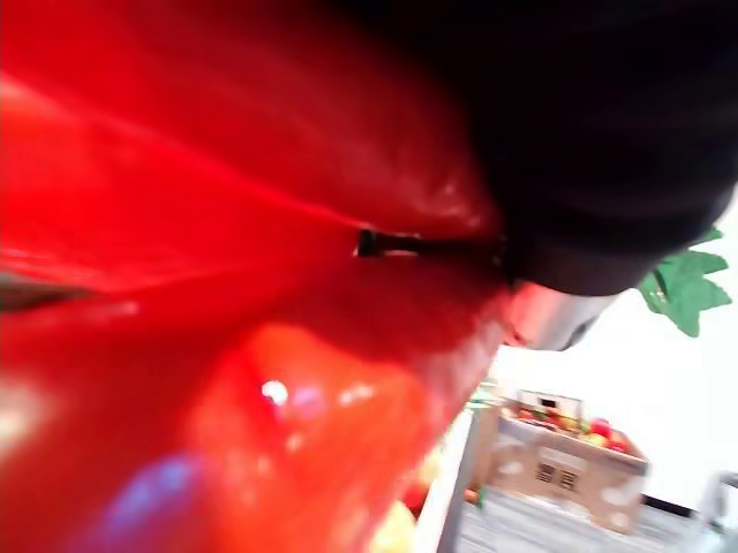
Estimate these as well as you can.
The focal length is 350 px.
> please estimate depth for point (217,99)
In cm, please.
9 centimetres.
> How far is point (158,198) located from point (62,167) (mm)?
18 millimetres.
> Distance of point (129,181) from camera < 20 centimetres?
Yes.
